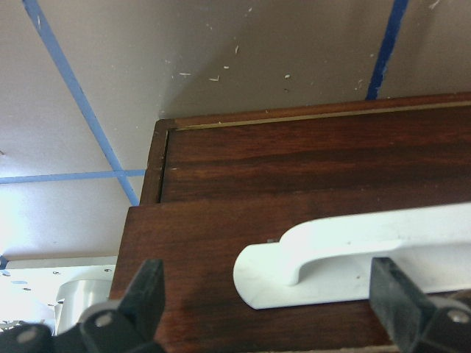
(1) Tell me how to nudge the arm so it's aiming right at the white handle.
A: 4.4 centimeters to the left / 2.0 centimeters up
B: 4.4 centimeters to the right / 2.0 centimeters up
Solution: B: 4.4 centimeters to the right / 2.0 centimeters up
